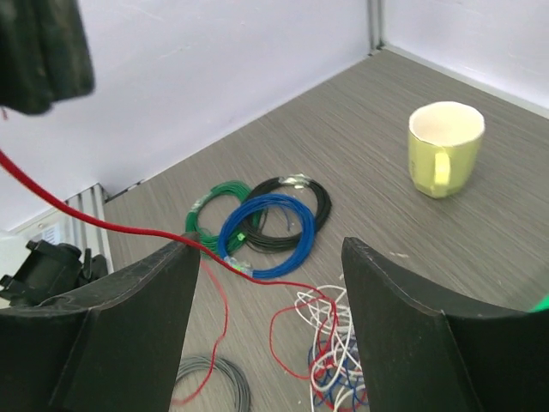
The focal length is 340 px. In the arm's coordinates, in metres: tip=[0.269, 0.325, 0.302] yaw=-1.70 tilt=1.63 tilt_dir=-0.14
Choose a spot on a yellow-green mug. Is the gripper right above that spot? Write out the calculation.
Yellow-green mug: pixel (444, 129)
Spot straight below the gripper: (340, 401)
Gap right in the picture ≈ 0.177 m
Gap up in the picture ≈ 0.271 m
Picture right, in the arm's axes = (cos(yaw), sin(yaw)) = (cos(-1.70), sin(-1.70)) = (-0.129, -0.992)
Picture up, in the arm's axes = (-sin(yaw), cos(yaw)) = (0.992, -0.129)
Move = gap right × picture right + gap up × picture up = 0.177 × (-0.129, -0.992) + 0.271 × (0.992, -0.129) = (0.246, -0.211) m
New position = tip + move = (0.269, 0.325) + (0.246, -0.211) = (0.515, 0.114) m
Distance to move = √(0.246² + (-0.211)²) = 0.324 m
Lined up (within 0.02 m)? 0.324 ≥ 0.02, so no
